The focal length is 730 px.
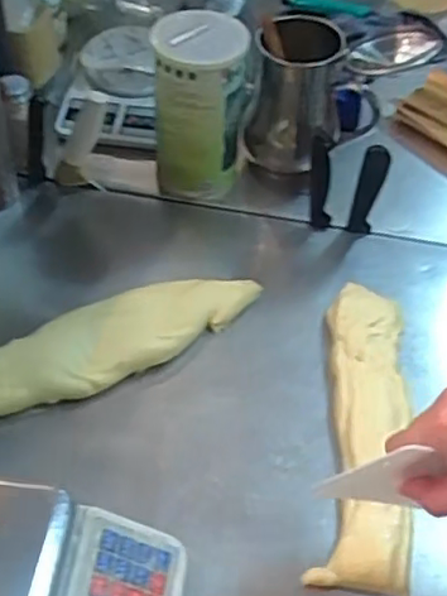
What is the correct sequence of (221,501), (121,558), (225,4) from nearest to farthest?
(121,558) < (221,501) < (225,4)

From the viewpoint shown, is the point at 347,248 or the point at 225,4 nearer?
the point at 347,248

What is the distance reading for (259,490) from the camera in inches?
26.09

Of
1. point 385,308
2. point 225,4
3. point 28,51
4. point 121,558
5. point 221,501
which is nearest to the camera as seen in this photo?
point 121,558

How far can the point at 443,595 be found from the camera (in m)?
0.638

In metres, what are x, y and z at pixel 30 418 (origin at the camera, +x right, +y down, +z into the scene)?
(-0.187, 0.117, 0.696)

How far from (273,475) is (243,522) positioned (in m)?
0.053

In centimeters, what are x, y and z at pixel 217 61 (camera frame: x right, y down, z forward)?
(-0.6, -22.8, 71.1)

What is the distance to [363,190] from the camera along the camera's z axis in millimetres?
795

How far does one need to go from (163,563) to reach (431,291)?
0.414m

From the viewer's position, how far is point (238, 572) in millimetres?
618

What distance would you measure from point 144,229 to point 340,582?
49.8 centimetres

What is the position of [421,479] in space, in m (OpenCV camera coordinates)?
(0.125, 0.115, 0.460)

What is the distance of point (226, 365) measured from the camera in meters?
0.739

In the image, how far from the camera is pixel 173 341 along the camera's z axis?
0.733 metres

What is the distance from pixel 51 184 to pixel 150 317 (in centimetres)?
24.2

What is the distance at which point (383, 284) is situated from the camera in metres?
0.795

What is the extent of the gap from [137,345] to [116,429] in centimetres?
8.6

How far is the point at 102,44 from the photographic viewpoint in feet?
2.924

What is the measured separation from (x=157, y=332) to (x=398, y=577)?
317mm

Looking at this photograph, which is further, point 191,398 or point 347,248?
point 347,248

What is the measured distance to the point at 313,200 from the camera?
0.830 metres
